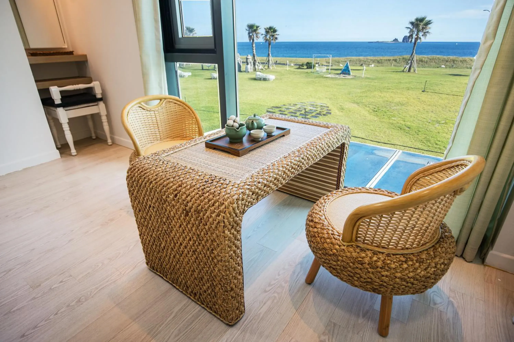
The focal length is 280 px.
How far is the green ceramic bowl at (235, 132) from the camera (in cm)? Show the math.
Edge pixels: (225, 131), (246, 131)
Actual span ≈ 10.9 cm
Span in the image = 246 - 225 = 21 px
Depth = focal length · actual span / span in the image = 280 · 10.9 / 21 = 145.3 cm
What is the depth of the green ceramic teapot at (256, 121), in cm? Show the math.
Edge pixels: (244, 122), (264, 122)
Actual span ≈ 11.3 cm
Span in the image = 264 - 244 = 20 px
Depth = focal length · actual span / span in the image = 280 · 11.3 / 20 = 158.2 cm
